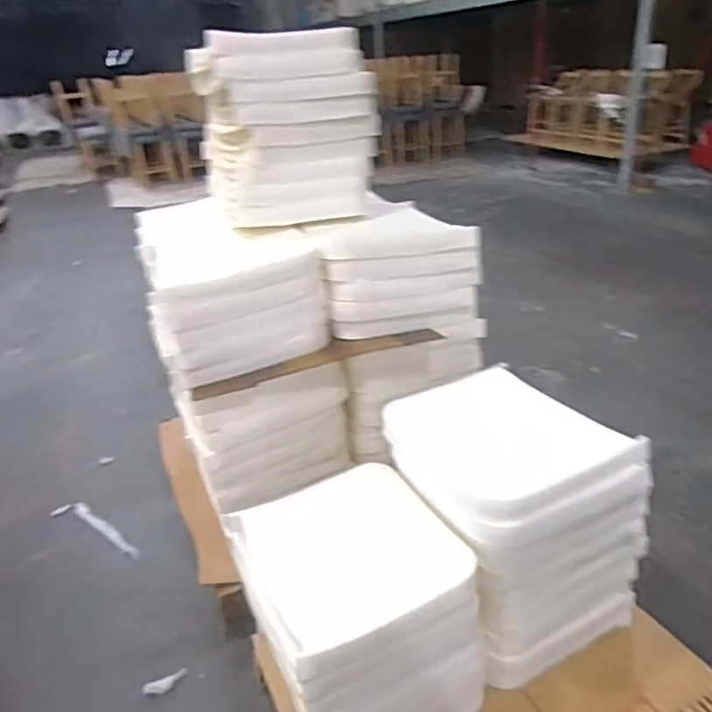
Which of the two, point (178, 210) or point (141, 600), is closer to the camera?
point (141, 600)

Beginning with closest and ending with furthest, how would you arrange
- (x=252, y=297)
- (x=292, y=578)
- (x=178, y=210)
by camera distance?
(x=292, y=578), (x=252, y=297), (x=178, y=210)

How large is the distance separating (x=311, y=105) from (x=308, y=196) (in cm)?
25.8

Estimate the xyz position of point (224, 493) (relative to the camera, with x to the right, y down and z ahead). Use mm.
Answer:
(-367, 384, 1675)

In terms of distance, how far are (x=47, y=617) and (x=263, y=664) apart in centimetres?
73.0

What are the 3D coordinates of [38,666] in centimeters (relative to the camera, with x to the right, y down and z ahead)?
(-88.0, 86.3, 166.5)

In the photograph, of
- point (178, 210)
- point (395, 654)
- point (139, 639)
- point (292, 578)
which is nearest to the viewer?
point (395, 654)

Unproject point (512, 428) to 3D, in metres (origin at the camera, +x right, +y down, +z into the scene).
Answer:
(0.352, 0.163, 1.354)

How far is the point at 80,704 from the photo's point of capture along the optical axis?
1579 mm

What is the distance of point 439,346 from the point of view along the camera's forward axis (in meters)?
1.723

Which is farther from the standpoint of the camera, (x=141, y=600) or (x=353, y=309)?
(x=141, y=600)

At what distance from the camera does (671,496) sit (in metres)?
2.144

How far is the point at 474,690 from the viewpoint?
137.8 cm

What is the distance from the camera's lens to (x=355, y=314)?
5.378ft

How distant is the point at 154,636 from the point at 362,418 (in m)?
0.881

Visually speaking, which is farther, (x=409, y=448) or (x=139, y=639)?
(x=139, y=639)

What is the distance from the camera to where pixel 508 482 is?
1.282 meters

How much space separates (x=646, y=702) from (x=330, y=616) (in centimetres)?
75.6

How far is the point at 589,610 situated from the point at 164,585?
1.259 m

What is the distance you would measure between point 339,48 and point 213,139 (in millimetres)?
520

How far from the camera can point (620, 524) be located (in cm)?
136.0

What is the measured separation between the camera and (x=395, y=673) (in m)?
1.203

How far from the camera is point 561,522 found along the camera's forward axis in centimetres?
126.9
